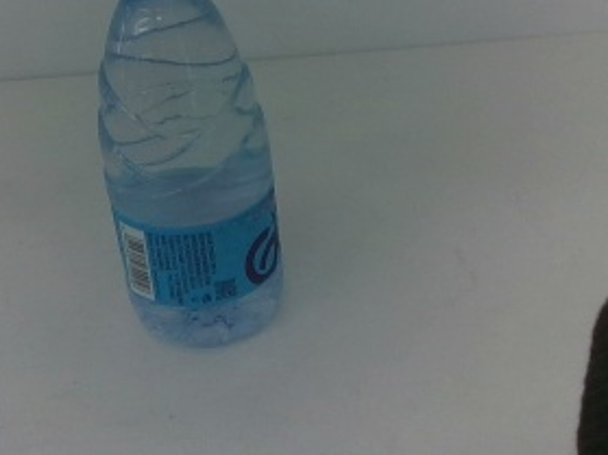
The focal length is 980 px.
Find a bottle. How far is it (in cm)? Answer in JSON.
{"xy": [181, 129], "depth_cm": 35.2}
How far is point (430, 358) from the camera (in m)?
0.37
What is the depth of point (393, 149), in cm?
52.4
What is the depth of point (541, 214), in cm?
45.2
